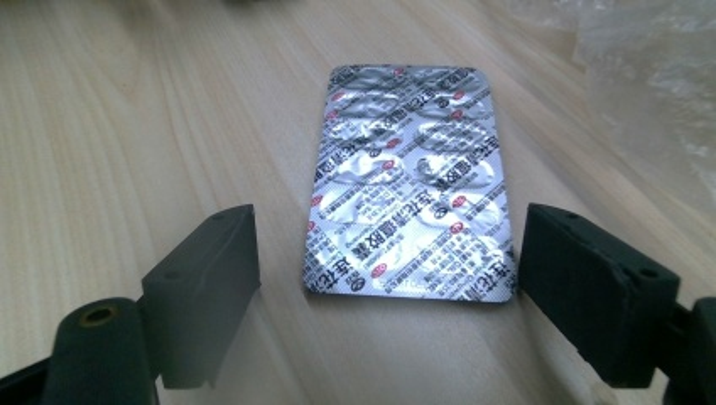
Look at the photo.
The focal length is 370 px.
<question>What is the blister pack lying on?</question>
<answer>It is lying on a light wood-grain surface.</answer>
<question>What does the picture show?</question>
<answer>A silver foil blister pack with printed text lies on a light wood-grain surface between two black gripper fingers, with some clear plastic at the upper right.</answer>
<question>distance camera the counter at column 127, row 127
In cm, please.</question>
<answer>Approximately 13.9 cm.</answer>
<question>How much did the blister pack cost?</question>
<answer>Can't tell from the photo.</answer>
